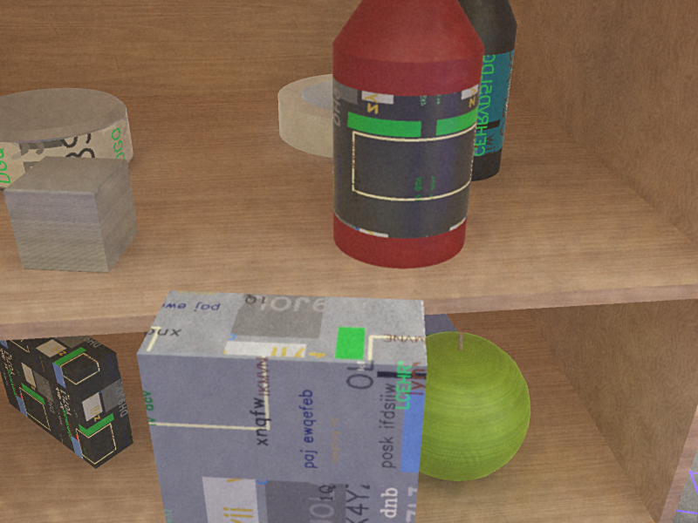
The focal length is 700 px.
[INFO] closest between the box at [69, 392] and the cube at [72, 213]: the cube
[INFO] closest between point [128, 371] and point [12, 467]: point [12, 467]
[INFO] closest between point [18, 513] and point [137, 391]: point [18, 513]
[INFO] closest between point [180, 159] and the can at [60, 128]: the can at [60, 128]
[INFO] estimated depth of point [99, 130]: 0.37 metres
